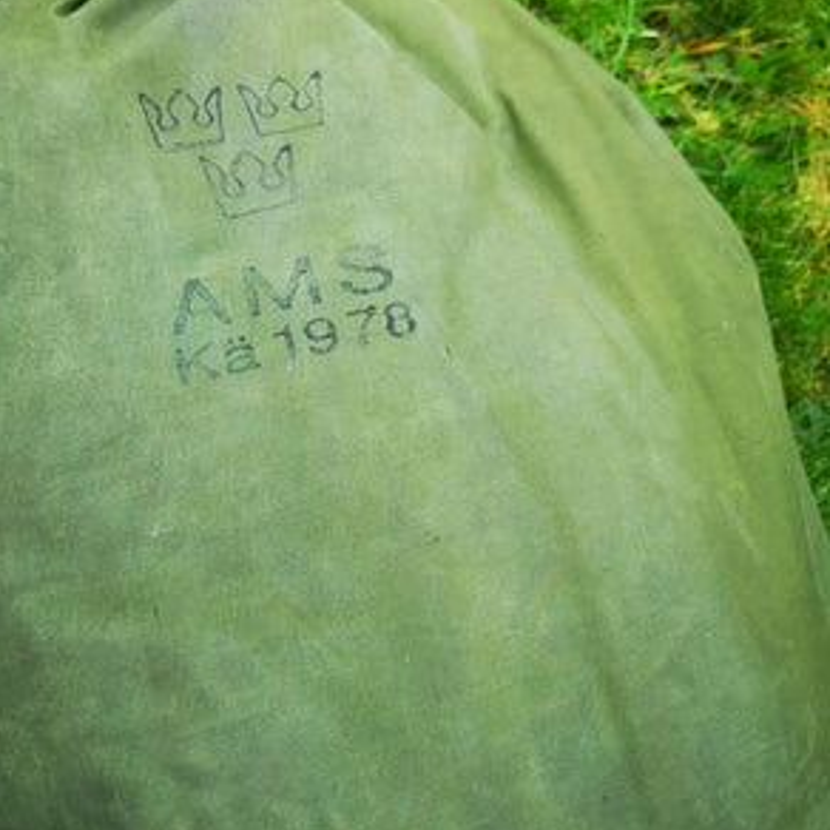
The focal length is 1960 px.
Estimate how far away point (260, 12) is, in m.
0.671
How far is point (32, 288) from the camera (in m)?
0.639
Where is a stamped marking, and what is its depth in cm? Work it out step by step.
Pixel: (288, 316)
Opposite edges: (174, 339), (399, 291)
Size in the image = √((399 - 174)² + (339 - 291)²) = 230 px
True size ≈ 7.5 cm
Depth = focal length · true size / size in the image = 1960 · 7.5 / 230 = 63.9 cm
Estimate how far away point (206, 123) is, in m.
0.661
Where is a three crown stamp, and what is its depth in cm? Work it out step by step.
Pixel: (217, 129)
Opposite edges: (149, 129), (322, 123)
Size in the image = √((322 - 149)² + (129 - 123)²) = 173 px
True size ≈ 5.8 cm
Depth = focal length · true size / size in the image = 1960 · 5.8 / 173 = 65.7 cm
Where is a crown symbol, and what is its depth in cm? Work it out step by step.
Pixel: (251, 183)
Opposite edges: (211, 189), (294, 177)
Size in the image = √((294 - 211)² + (189 - 177)²) = 84 px
True size ≈ 2.8 cm
Depth = focal length · true size / size in the image = 1960 · 2.8 / 84 = 65.3 cm
